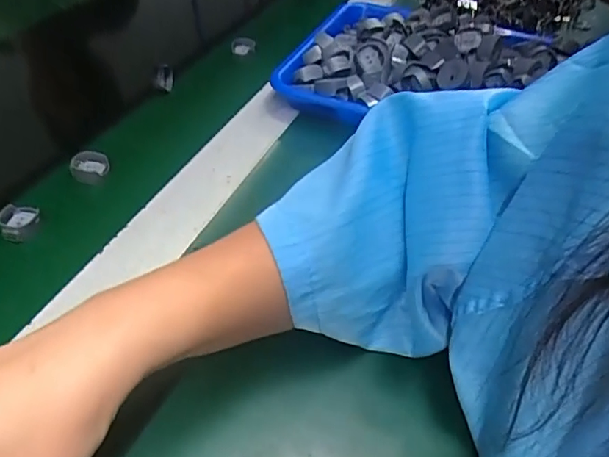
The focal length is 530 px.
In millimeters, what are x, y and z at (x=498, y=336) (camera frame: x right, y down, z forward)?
(86, 48, 243)

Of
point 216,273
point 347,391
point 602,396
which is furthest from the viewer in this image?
point 347,391

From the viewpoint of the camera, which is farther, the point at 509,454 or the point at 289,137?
the point at 289,137

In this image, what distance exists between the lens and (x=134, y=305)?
21.9cm

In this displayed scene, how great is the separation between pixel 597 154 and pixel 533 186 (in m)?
0.032

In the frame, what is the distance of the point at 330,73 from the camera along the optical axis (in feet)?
1.617

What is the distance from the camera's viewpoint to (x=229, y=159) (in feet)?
1.384

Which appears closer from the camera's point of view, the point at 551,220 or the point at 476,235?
the point at 551,220

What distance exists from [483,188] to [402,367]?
0.381ft

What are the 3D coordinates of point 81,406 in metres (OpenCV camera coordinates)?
(-0.082, 0.066, 0.192)

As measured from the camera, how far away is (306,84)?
476 millimetres

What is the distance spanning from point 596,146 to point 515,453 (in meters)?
0.115

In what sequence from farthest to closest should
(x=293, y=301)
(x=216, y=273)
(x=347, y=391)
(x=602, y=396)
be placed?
(x=347, y=391) → (x=293, y=301) → (x=216, y=273) → (x=602, y=396)

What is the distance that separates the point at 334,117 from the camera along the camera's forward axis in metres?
0.468

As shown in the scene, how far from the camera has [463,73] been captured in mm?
463

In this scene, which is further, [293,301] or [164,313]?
[293,301]

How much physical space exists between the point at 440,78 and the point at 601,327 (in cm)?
33.0

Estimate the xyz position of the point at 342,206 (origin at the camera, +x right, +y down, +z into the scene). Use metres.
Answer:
(0.019, -0.011, 0.262)

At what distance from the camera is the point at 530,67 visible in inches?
18.71

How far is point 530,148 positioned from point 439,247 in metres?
0.058

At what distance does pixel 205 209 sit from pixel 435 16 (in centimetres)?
32.3

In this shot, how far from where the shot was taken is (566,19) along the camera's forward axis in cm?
68.6

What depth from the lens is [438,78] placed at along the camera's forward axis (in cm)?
46.2
